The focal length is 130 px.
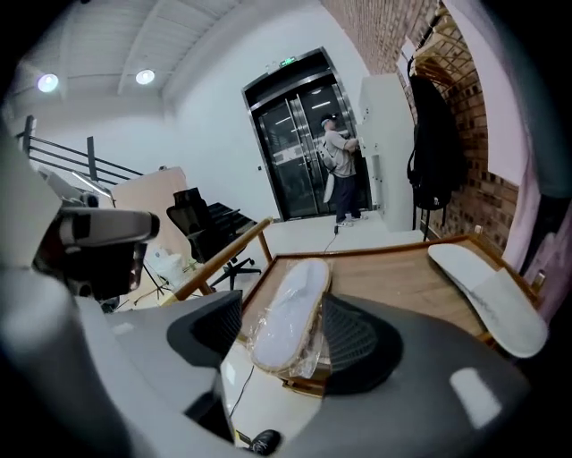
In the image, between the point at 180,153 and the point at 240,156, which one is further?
the point at 180,153

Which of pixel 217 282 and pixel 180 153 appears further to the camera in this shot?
pixel 180 153

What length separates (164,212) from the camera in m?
1.835

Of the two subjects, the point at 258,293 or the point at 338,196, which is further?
the point at 338,196

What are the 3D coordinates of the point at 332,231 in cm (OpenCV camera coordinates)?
(76.2, 8.3, 209.1)

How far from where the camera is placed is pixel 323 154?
5.847 ft

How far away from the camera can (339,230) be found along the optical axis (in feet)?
6.700

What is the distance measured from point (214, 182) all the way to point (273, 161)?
73.08 inches

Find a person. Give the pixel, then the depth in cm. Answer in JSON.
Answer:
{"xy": [338, 170], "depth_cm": 175.6}

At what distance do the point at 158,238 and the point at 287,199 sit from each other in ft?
8.697

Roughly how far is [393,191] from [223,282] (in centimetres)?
242.7

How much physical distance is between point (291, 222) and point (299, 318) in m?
2.865

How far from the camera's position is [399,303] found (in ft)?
0.575

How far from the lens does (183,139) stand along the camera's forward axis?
321.9cm

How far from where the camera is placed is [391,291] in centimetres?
20.6

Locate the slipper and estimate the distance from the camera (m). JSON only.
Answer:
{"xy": [286, 312], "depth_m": 0.247}

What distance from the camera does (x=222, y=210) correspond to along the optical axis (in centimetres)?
364.0

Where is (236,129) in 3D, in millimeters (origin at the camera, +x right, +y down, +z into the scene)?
(-1104, -2227, 2620)

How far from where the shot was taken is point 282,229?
2857 millimetres
